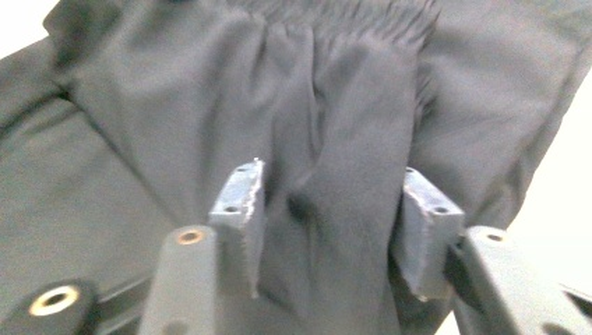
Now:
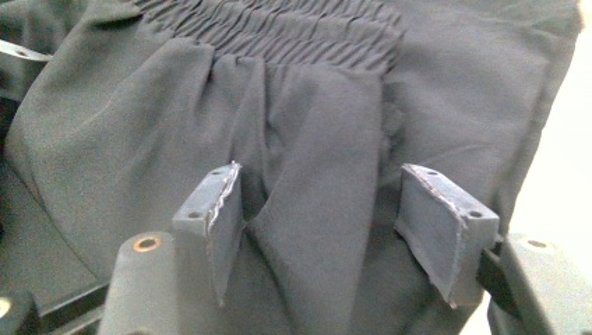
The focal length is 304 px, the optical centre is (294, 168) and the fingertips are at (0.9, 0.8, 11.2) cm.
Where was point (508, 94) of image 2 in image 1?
[538, 75]
